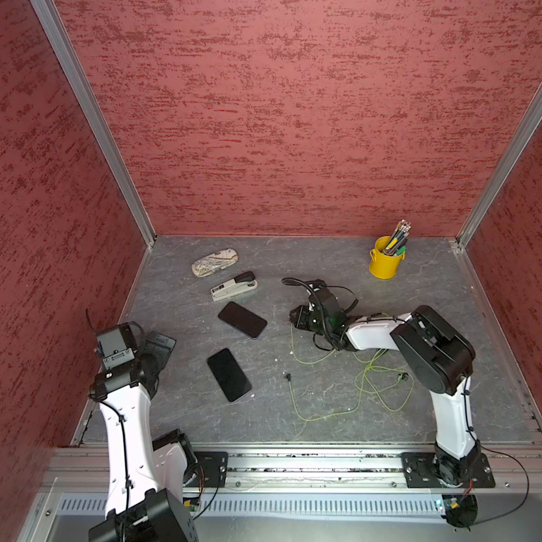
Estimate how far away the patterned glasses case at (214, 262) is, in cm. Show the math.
Edges: (191, 273), (236, 251)
True size ≈ 16.9 cm
Apparent size = sqrt((236 - 191)^2 + (273 - 251)^2) = 50 px
Focal length ≈ 330 px
Depth = focal length * true size / apparent size = 330 * 16.9 / 50 = 111.5 cm
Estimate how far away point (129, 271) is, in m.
1.134
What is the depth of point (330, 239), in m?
1.253
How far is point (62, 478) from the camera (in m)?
0.745
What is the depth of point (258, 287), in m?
1.096
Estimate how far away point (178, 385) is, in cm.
88.8
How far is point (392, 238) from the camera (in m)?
1.054
